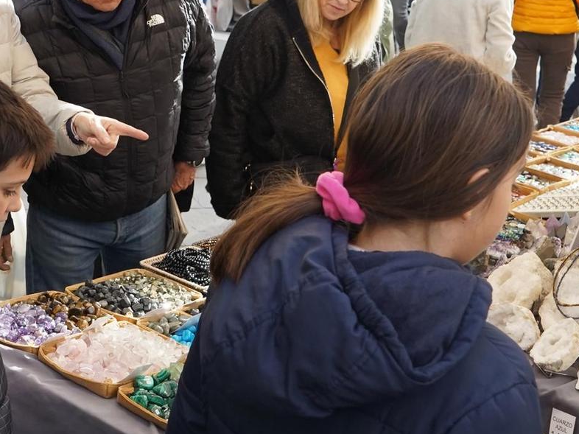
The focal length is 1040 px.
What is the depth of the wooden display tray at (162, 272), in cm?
289.8
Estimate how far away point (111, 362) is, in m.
2.26
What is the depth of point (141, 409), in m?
2.21
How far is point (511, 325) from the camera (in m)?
2.35
